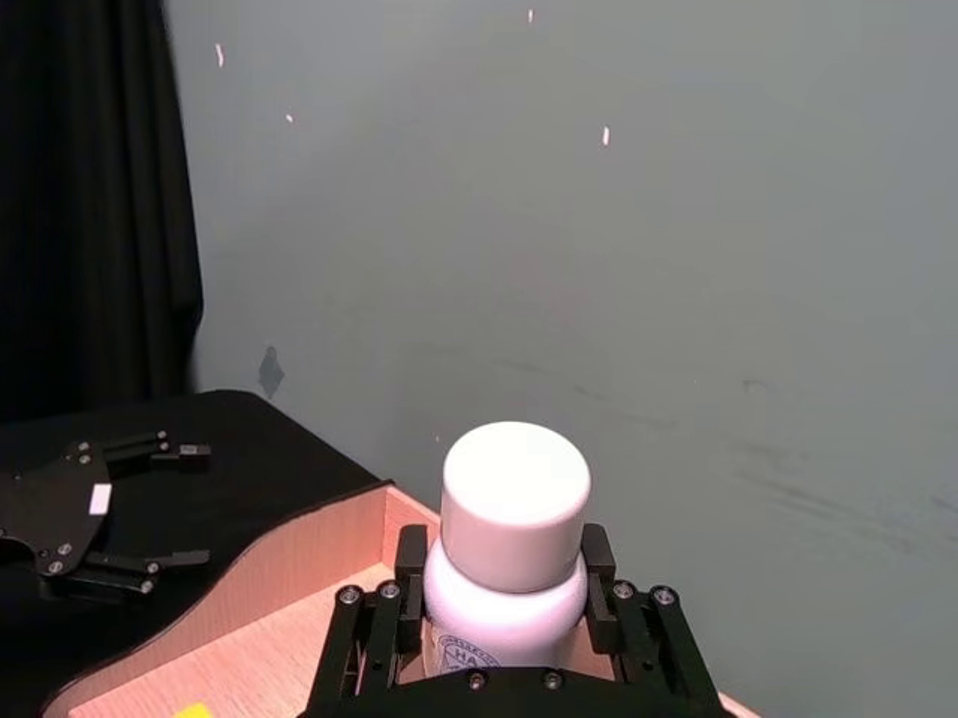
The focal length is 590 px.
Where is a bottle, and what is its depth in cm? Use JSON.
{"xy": [503, 579], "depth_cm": 12.9}
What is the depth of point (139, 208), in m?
0.854
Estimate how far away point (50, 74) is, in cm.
79.7
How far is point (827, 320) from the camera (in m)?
0.329
